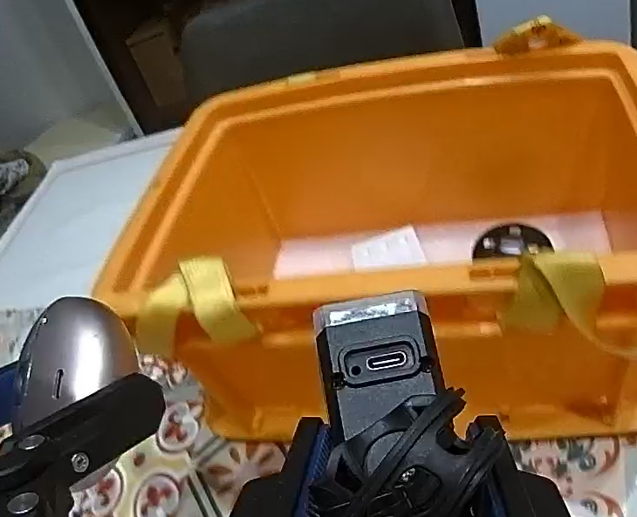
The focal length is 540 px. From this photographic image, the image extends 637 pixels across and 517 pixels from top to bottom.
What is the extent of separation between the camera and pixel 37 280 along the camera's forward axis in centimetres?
57.4

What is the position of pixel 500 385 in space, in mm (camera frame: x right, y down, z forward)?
(91, 64, 256)

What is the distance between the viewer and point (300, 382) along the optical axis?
28.9 cm

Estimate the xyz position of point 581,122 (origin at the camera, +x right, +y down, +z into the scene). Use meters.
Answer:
(0.165, -0.090, 0.308)

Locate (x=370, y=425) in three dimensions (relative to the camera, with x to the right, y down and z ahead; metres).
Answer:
(0.010, 0.034, 0.105)

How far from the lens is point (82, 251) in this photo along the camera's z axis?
577mm

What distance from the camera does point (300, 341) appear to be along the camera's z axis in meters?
0.23

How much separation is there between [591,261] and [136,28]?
52.78 inches

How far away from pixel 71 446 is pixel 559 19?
993 millimetres

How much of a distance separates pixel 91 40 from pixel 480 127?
1109 millimetres

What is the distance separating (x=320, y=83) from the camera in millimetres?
340

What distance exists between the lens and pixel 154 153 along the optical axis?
67.9 centimetres

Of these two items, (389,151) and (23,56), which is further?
(23,56)

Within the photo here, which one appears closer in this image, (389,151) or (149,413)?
(149,413)

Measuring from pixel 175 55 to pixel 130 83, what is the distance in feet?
0.45

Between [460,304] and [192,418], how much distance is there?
0.792 ft

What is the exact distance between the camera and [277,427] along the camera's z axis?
1.053ft

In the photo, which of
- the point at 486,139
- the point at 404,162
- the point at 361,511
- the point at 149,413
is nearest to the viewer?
the point at 361,511

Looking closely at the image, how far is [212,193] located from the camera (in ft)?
1.15

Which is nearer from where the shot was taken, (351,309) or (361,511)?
(361,511)

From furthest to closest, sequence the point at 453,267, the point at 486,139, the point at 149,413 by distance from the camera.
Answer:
the point at 486,139 → the point at 453,267 → the point at 149,413

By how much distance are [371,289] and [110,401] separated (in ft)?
0.34

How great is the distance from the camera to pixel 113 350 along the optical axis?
0.15 metres
